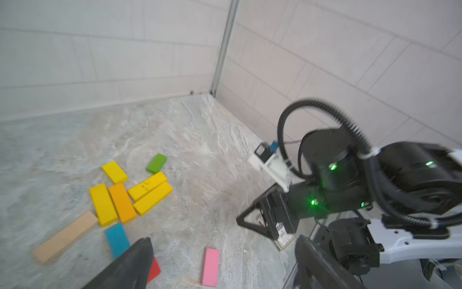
For the TCP to aim directly at the plain wood block seen at <48, 251>, the required in-plane correction is 29.4 centimetres to the left and 17.1 centimetres down.
Measured from the camera, the red block seen at <154, 275> is 28.9 centimetres away.
For the TCP to aim directly at the red block seen at <154, 275>, the required in-plane correction is 12.5 centimetres to the left and 22.7 centimetres down.
The plain wood block seen at <48, 251> lies ahead of the gripper tips, along the gripper axis, by 10.7 centimetres.
